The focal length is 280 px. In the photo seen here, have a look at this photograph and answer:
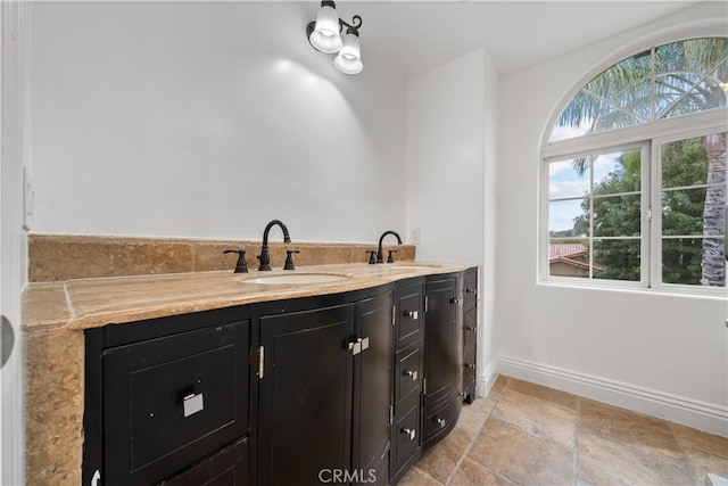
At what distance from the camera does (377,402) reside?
1.03 metres

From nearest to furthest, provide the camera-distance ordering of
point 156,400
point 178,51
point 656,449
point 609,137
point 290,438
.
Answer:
1. point 156,400
2. point 290,438
3. point 178,51
4. point 656,449
5. point 609,137

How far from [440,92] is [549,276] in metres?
1.71

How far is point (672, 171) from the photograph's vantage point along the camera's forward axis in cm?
179

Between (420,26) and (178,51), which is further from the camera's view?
(420,26)

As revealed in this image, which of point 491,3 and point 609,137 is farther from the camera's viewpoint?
point 609,137

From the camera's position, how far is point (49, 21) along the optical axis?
33.1 inches

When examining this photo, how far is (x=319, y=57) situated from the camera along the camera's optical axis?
65.4 inches

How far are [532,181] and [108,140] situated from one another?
2.53 metres

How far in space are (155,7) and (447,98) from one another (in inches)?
71.0

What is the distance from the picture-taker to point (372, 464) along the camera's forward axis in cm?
101

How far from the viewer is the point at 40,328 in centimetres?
39

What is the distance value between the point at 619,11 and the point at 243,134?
2336mm

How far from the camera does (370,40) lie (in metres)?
1.92

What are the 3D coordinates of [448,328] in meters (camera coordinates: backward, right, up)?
(-1.46, 0.45, -0.45)

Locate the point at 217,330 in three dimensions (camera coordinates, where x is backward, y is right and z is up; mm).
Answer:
(-606, -322, -193)

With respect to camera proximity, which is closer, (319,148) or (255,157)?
(255,157)

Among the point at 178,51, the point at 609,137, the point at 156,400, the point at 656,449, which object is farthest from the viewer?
the point at 609,137

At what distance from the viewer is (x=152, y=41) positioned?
1.04 m

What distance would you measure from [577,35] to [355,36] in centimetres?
155

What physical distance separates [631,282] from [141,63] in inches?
118

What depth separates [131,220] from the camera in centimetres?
99

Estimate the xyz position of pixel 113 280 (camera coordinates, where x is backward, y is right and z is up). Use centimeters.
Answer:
(-89, -81, -12)
